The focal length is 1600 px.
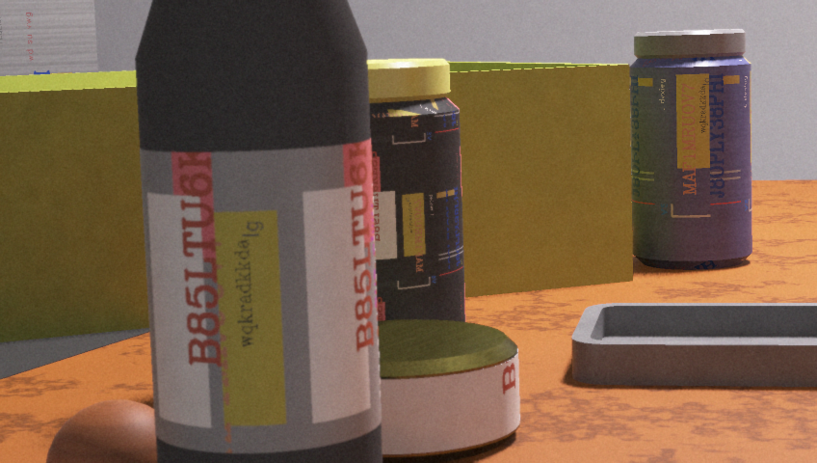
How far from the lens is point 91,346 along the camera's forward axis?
2.474ft

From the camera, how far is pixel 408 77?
0.609 m

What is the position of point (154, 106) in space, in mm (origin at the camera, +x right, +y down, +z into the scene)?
(-63, -31, 399)

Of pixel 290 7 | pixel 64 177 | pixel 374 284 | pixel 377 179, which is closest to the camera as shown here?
pixel 290 7

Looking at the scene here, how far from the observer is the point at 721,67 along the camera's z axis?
90.7cm

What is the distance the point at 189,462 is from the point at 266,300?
4.8 cm

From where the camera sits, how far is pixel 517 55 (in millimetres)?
3281

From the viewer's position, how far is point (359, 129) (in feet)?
1.336

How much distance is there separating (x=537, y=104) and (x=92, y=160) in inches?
9.44

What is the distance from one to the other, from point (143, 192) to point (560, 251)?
48.8cm

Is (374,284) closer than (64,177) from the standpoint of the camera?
Yes

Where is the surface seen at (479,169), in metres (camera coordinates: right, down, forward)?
(0.038, -0.033, 0.853)

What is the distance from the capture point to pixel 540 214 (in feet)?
2.850

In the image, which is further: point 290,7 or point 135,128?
point 135,128

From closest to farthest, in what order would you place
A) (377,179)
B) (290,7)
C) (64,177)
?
1. (290,7)
2. (377,179)
3. (64,177)

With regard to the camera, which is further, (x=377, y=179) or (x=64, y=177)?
(x=64, y=177)

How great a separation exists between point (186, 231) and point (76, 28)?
0.882 metres

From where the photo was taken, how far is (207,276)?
395 mm

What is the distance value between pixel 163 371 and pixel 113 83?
0.791 meters

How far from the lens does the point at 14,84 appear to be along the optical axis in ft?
3.760

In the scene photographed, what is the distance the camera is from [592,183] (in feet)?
2.881

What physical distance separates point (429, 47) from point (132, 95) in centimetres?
264.6

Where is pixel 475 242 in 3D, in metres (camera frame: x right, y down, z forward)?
(0.036, 0.006, 0.857)
